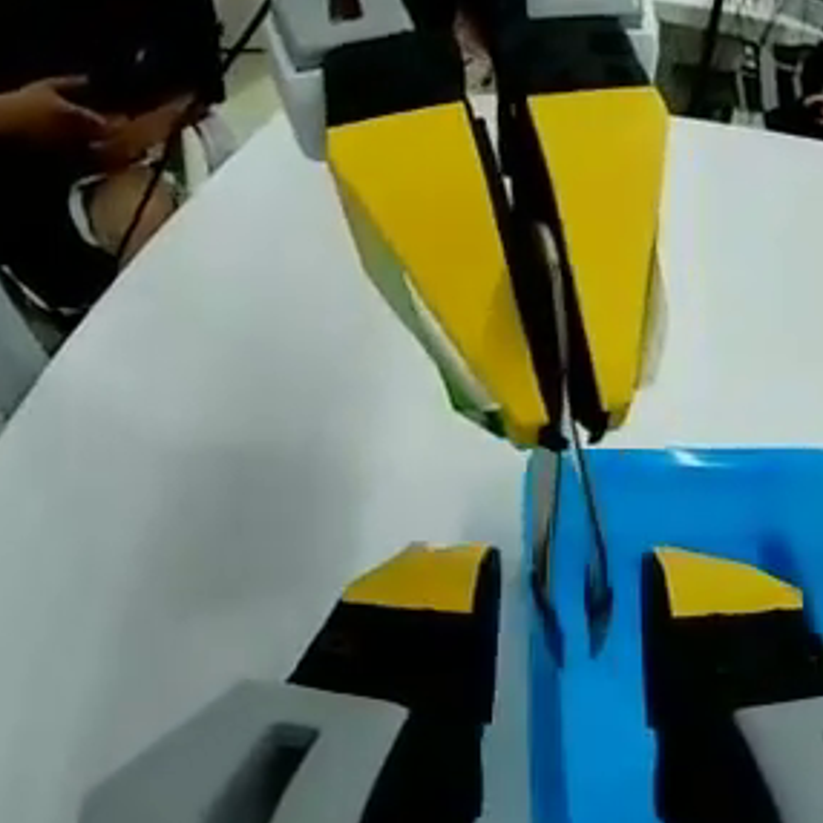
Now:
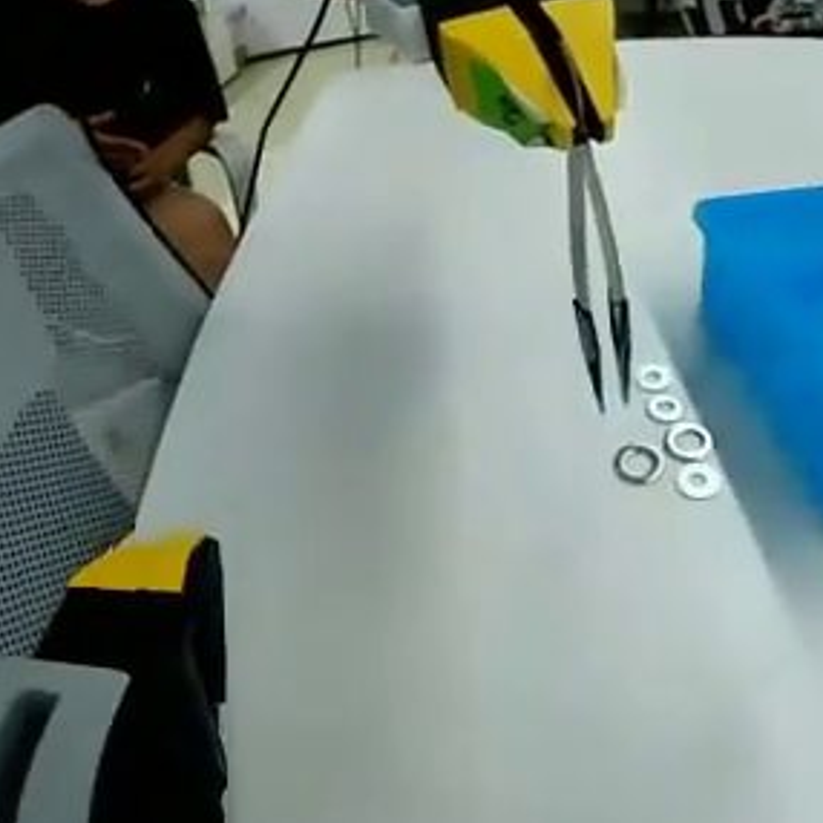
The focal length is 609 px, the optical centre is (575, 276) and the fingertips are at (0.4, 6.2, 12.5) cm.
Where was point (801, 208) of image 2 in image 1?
[733, 473]
